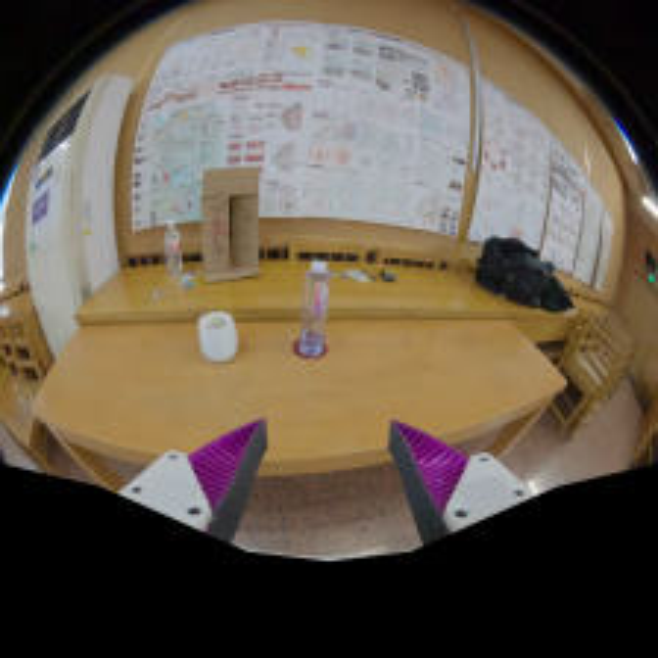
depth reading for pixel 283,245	111 cm.
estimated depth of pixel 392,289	95 cm.
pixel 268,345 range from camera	66 cm.
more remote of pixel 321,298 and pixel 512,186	Pixel 512,186.
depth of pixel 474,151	94 cm.
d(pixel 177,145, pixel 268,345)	99 cm.
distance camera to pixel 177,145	74 cm.
